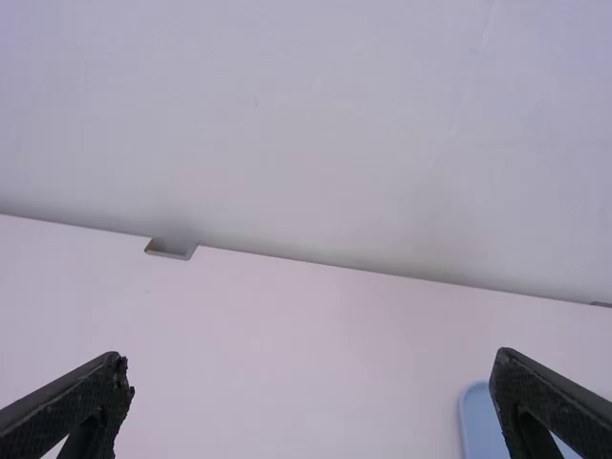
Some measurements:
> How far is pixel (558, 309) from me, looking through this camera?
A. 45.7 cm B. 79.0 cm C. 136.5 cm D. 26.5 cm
A
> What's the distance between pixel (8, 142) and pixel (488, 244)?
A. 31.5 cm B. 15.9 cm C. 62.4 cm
C
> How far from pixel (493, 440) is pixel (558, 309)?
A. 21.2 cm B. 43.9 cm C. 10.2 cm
A
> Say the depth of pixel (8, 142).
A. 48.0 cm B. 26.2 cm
A
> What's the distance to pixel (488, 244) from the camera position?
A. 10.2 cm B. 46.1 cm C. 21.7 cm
B
